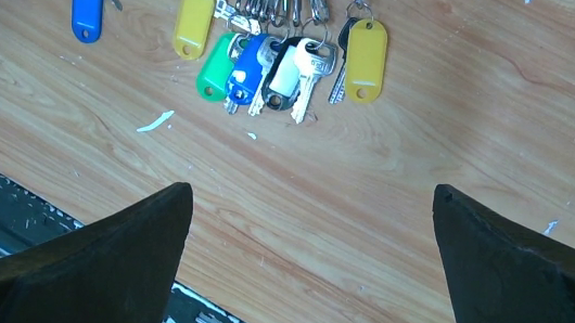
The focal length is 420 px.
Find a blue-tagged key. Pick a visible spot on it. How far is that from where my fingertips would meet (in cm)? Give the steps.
Where the fingertips would meet: at (310, 194), depth: about 14.9 cm
Blue-tagged key: at (246, 76), depth: about 26.2 cm
Ahead = object depth - fingertip depth = 26.2 - 14.9 = 11.3 cm
Right of the fingertips: about -4.4 cm
Down from the fingertips: about -5.9 cm
Straight-line distance = sqrt(ahead^2 + right^2 + down^2) = sqrt(11.3^2 + (-4.4)^2 + (-5.9)^2) = 13.5 cm
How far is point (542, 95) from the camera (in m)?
0.232
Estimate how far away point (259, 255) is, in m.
0.300
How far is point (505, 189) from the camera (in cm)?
24.9
